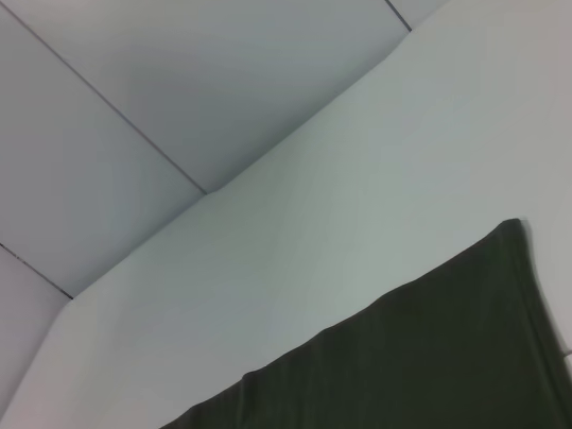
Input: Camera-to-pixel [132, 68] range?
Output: about 0.898 meters
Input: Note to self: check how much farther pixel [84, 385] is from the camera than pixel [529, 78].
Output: about 0.272 meters
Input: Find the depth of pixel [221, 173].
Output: about 0.986 meters
